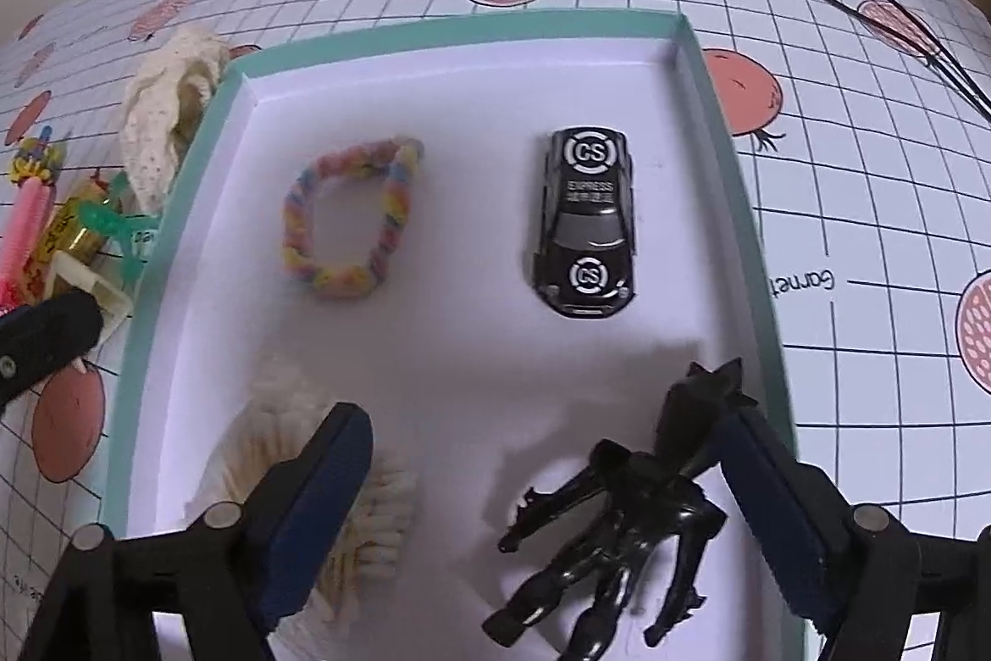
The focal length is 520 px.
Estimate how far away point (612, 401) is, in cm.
16.7
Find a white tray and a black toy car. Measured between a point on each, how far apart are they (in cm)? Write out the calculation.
White tray: pixel (735, 196), depth ≈ 18.1 cm
Black toy car: pixel (586, 225), depth ≈ 17.0 cm
Offset in the image plane ≈ 5.9 cm
Depth offset = 18.1 - 17.0 = 1.1 cm
Distance = √(offset in the image plane² + depth offset²) = √(5.9² + 1.1²) = 6.0 cm
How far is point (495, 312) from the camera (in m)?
0.184
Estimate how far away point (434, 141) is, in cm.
22.0
